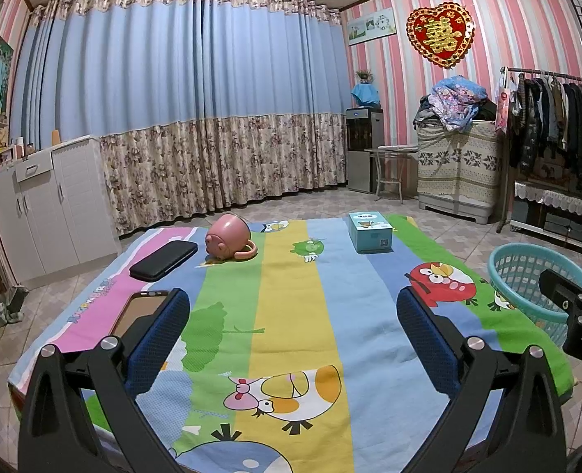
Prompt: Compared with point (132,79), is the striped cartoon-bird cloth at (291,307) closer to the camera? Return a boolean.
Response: True

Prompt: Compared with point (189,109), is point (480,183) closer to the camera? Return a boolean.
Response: True

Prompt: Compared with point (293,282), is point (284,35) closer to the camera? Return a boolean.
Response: False

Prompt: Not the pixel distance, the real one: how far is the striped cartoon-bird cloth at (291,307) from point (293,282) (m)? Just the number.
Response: 0.07

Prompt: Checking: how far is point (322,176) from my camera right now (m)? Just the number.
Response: 3.11

